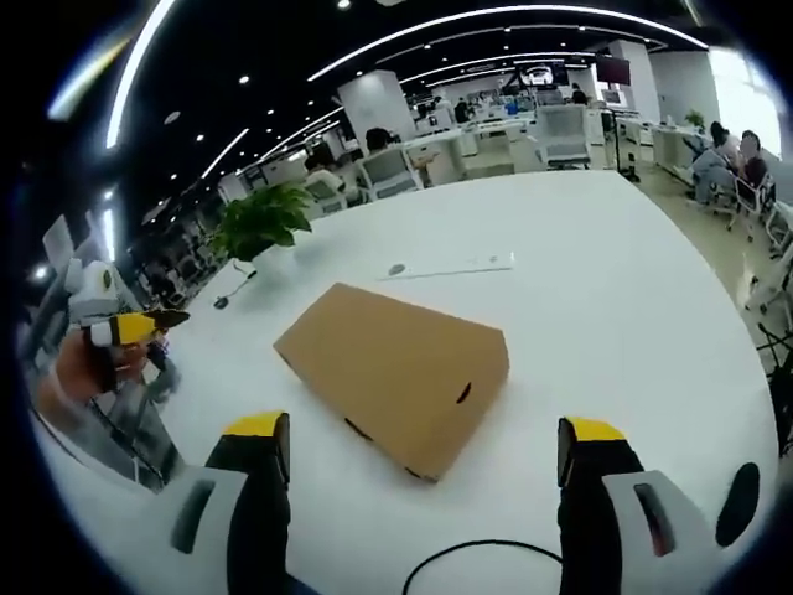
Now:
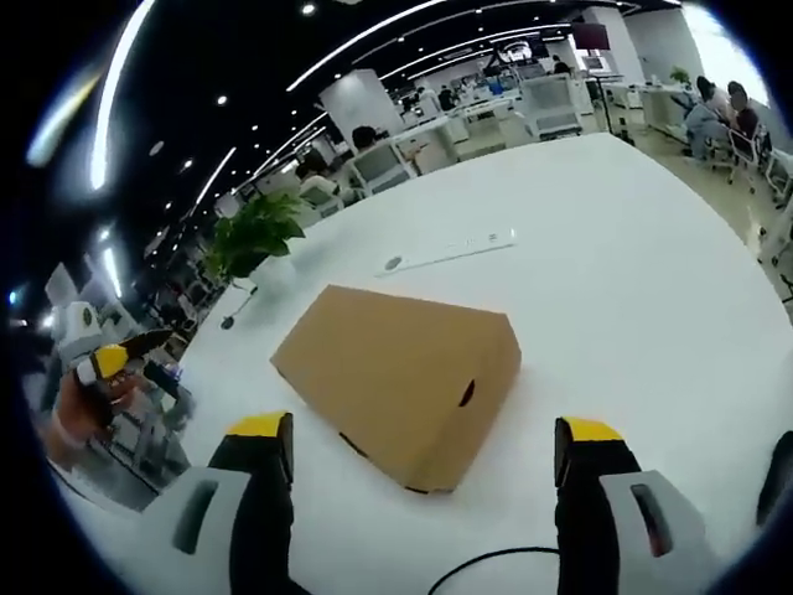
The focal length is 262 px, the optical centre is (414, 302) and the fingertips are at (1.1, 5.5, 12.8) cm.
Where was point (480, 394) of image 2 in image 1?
[472, 396]
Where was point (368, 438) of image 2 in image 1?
[372, 423]
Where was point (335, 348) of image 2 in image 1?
[343, 342]
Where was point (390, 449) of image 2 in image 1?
[393, 434]
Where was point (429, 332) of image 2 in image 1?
[433, 338]
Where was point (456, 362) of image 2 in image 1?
[454, 368]
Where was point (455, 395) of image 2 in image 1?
[453, 393]
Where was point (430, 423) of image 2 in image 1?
[429, 415]
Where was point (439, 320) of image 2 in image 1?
[443, 329]
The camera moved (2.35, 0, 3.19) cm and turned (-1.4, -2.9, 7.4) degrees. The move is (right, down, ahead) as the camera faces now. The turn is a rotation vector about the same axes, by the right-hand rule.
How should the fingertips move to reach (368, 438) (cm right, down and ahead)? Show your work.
In image 1: (372, 423)
Lens distortion: too large to triangulate
Depth by eye ≈ 18.3 cm
Right of the camera ≈ -3.6 cm
Down from the camera ≈ 10.7 cm
From the fingertips = (right, down, depth) - fingertips = (-3.6, 10.7, 18.3) - (1.1, 5.5, 12.8) = (-4.7, 5.2, 5.5) cm
Between the fingers? no
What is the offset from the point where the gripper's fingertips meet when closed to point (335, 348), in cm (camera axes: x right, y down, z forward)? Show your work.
In image 1: (343, 342)
Lens distortion: small
Corrected for the turn = (343, 342) rotated by (1.4, 2.9, -7.4) degrees = (362, 343)
Disparity in x = 362 - 335 = 27 px
Pixels from centre = 362 - 414 = -52 px
Depth = (focal length × move right - pixels from centre × move ahead) / disparity = (262 × 2.35 - (-52) × 3.19) / 27 = (615.7 - (-165.88)) / 27 = 781.58 / 27 = 28.9 cm
Right of the camera ≈ -9.2 cm
Down from the camera ≈ 5.4 cm
From the fingertips = (right, down, depth) - fingertips = (-9.2, 5.4, 28.9) - (1.1, 5.5, 12.8) = (-10.3, -0.1, 16.1) cm
Between the fingers? no
